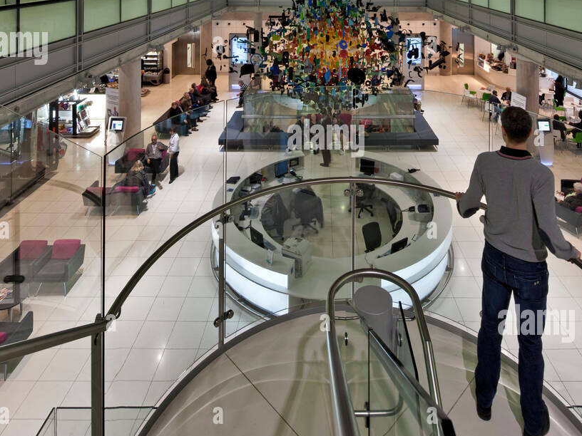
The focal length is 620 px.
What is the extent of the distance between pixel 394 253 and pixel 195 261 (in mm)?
3849

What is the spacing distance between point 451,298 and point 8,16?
29.7ft

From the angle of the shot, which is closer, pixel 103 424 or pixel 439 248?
pixel 103 424

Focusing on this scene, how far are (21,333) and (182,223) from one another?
3.61 metres

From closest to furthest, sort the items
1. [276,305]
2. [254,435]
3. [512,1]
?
1. [254,435]
2. [276,305]
3. [512,1]

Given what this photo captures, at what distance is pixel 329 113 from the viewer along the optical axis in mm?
12281

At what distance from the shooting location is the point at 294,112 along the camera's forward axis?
12530 millimetres

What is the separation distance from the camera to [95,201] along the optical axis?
9.09 m

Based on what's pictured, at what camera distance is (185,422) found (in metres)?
5.41

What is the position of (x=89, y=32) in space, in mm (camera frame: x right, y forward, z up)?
(-4581, 14067, 4237)

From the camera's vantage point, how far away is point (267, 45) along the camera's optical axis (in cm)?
1252

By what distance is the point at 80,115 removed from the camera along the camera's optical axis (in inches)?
912

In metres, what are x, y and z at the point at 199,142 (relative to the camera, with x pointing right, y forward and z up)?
(-1.66, 11.27, 1.39)

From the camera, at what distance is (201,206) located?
11084 mm

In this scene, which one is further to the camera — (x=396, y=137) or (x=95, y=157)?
(x=396, y=137)

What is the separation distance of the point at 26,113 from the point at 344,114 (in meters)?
5.92

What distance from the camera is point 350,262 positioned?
27.0 ft

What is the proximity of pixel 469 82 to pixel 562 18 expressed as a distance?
2208cm

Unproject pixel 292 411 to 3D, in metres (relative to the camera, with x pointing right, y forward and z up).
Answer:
(0.02, 5.23, -1.59)

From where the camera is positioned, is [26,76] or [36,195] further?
[26,76]

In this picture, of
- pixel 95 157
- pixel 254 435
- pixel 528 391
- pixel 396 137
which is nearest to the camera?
pixel 528 391

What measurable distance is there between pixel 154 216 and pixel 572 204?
7407mm

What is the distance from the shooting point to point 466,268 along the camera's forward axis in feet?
39.0
